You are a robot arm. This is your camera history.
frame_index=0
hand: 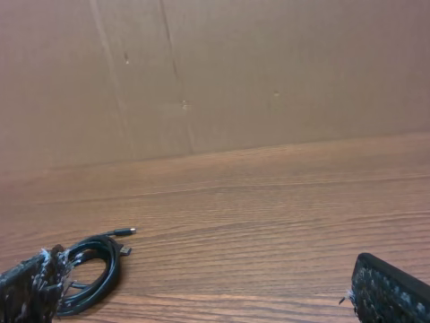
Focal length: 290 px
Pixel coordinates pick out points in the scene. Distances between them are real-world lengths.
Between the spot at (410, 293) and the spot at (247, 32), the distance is 0.544 meters.
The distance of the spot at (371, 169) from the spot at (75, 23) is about 0.620 meters.
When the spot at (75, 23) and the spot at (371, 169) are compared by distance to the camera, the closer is the spot at (371, 169).
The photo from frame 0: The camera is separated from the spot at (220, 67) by 0.575 meters.
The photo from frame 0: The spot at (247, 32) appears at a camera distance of 0.541 meters.
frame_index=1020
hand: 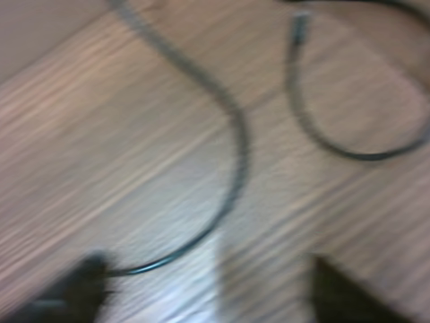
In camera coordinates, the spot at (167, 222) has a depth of 0.217 meters.
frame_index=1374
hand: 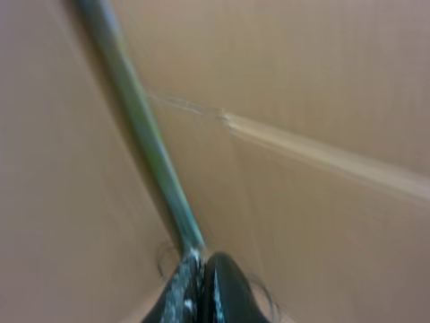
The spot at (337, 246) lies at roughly 0.345 meters from the camera.
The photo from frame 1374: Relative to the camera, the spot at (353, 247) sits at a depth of 0.324 meters.
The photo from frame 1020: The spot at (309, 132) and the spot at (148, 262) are 0.154 meters apart.
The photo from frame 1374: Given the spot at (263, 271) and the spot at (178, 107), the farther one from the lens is the spot at (263, 271).
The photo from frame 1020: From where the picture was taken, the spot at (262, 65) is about 0.242 meters away.
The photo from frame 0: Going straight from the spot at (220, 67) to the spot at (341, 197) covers 0.330 meters.
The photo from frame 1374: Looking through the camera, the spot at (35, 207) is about 0.454 meters away.
